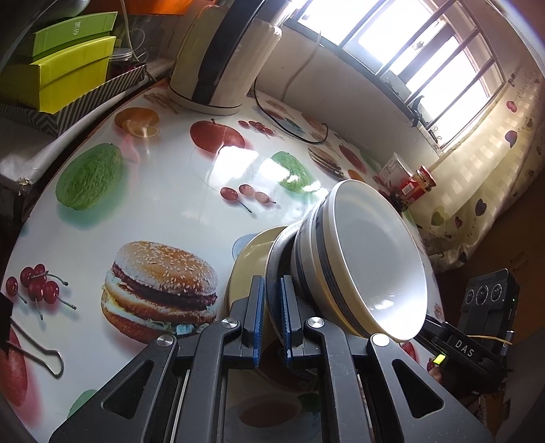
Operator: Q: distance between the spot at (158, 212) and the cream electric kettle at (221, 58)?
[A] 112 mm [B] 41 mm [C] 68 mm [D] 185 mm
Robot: D
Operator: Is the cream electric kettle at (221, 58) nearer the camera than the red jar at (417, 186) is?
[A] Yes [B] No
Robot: A
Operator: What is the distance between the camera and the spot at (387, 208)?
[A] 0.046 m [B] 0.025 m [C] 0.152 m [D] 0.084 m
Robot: C
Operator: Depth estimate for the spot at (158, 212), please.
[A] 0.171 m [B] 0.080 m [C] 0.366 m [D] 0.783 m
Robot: A
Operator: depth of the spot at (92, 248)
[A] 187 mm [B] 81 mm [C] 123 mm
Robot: C
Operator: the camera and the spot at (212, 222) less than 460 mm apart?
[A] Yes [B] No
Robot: A
